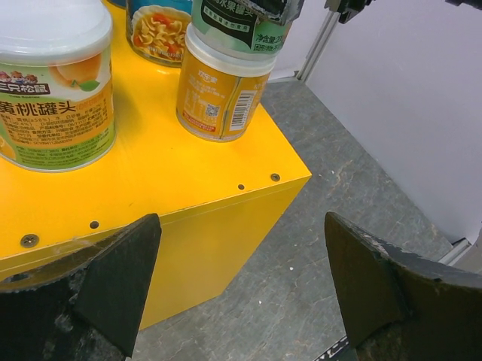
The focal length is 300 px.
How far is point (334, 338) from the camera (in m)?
0.522
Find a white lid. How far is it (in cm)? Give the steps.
Location: (231, 65)
Endpoints: (186, 40), (269, 72)
Apparent size = √((269 − 186)² + (72 − 40)²) = 89 px
Real size ≈ 5.9 cm
Depth = focal length × real size / apparent size = 300 × 5.9 / 89 = 19.9 cm
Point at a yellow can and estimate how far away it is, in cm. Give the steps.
Location: (221, 86)
Endpoints: (180, 75), (257, 105)
Apparent size = √((257 − 180)² + (105 − 75)²) = 83 px
Real size ≈ 6.1 cm
Depth = focal length × real size / apparent size = 300 × 6.1 / 83 = 22.0 cm
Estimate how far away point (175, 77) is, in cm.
27.8
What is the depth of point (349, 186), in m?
0.783
